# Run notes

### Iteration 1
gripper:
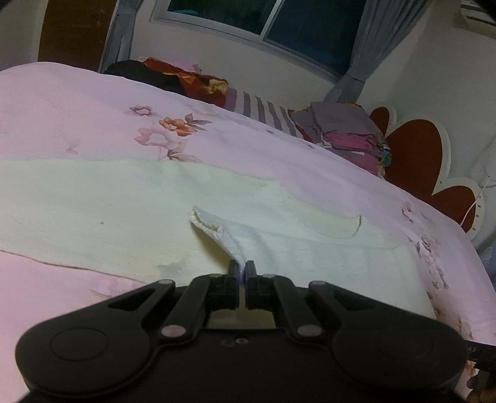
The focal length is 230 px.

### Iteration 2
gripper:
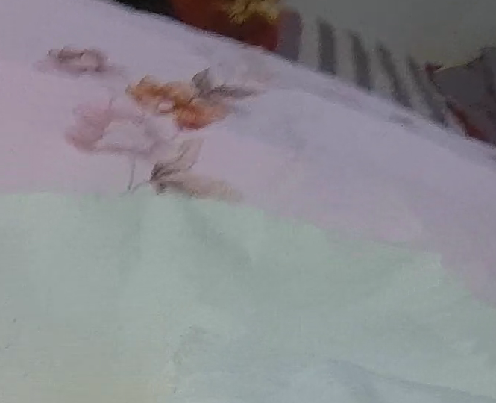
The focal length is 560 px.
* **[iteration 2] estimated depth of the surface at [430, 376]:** 20.6cm

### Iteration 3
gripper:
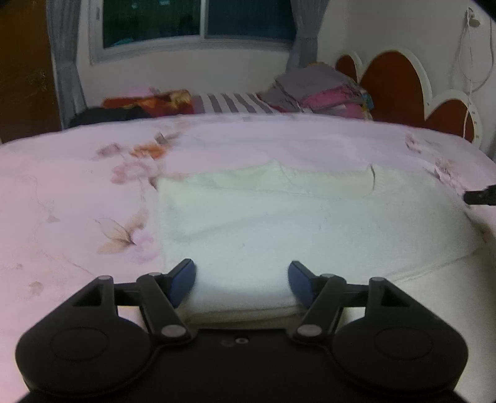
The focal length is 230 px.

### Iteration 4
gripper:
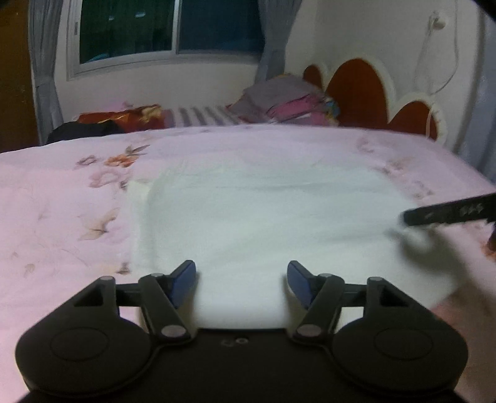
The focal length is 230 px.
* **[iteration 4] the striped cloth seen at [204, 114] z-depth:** 151.4cm

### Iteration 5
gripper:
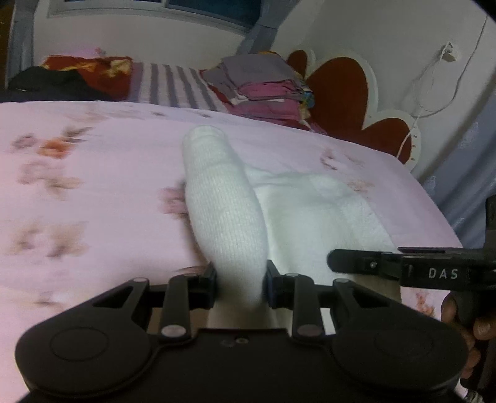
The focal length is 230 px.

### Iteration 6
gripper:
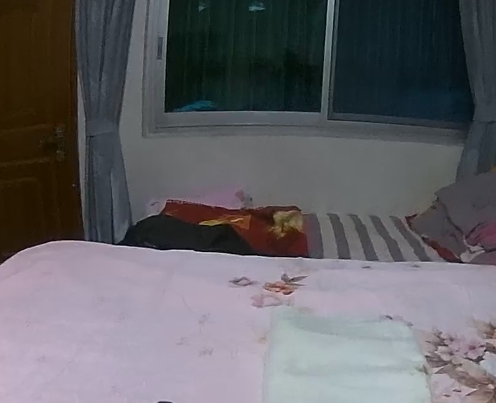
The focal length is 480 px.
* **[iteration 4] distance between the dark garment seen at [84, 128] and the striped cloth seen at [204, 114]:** 88.2cm
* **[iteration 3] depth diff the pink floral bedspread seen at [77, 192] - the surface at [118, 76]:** -112.8cm
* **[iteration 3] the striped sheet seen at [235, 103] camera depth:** 142.2cm
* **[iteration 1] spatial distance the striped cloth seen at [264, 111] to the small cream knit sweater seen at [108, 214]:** 143.8cm
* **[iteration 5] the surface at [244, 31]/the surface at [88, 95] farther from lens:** The surface at [244, 31]
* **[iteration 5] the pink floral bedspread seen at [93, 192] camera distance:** 22.4cm
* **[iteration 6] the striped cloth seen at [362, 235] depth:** 194.3cm
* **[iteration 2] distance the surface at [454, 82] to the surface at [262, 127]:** 143.9cm
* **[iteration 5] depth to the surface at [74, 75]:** 65.0cm
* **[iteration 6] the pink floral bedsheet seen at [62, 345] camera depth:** 58.7cm
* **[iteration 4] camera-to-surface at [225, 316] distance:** 15.9cm
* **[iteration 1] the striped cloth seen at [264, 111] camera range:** 142.7cm
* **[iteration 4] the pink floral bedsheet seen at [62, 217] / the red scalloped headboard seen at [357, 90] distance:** 167.0cm
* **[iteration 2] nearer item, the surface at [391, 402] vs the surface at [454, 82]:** The surface at [391, 402]
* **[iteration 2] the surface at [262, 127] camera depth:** 32.4cm
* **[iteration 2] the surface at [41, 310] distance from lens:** 17.3cm
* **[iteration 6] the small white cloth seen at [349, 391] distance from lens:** 43.4cm
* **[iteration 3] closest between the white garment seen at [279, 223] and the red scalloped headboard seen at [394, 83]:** The white garment
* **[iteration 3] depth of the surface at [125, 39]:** 121.4cm
